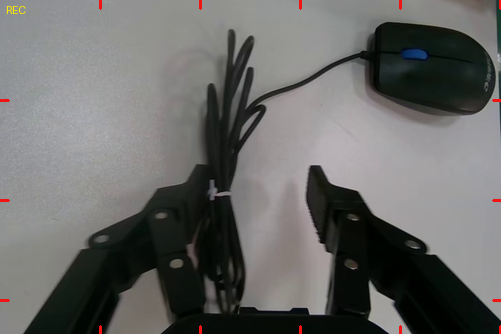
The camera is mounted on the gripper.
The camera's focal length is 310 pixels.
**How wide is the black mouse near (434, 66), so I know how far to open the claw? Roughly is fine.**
roughly 2in

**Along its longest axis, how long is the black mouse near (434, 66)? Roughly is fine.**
roughly 4in

